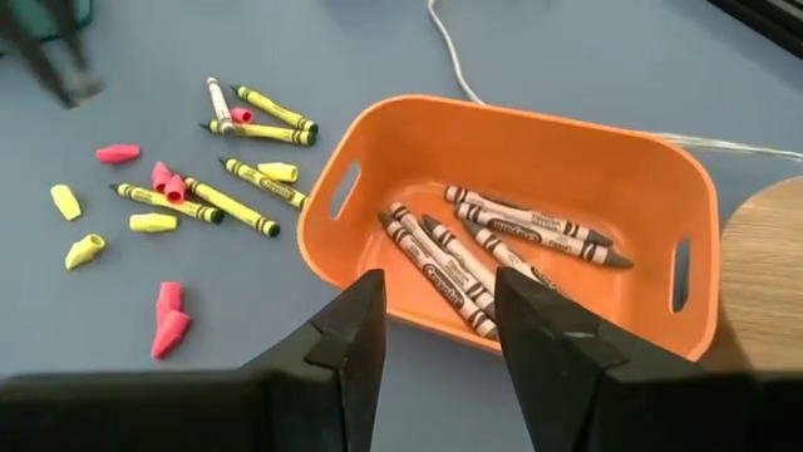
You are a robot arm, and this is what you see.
In the frame, the Crayola crayon at (202,190) relative to the pale grey-white crayon at (586,250) is on the left.
With respect to the orange tray at (592,173), the Crayola crayon at (202,190) is positioned to the left in the frame.
For the pale grey-white crayon at (586,250) versus the orange tray at (592,173) in the camera frame, the vertical direction is down.
